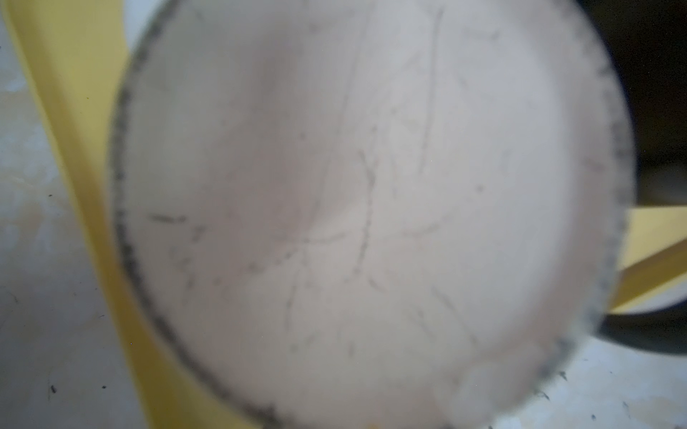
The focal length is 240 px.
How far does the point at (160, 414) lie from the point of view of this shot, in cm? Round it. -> 11 cm.
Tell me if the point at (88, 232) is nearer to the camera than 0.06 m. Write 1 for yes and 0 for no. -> 0
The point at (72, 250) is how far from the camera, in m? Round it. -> 0.12 m.
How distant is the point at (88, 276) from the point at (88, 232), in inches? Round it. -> 1 in.
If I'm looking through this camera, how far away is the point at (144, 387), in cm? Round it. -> 11 cm.
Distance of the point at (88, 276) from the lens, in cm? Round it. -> 12 cm.
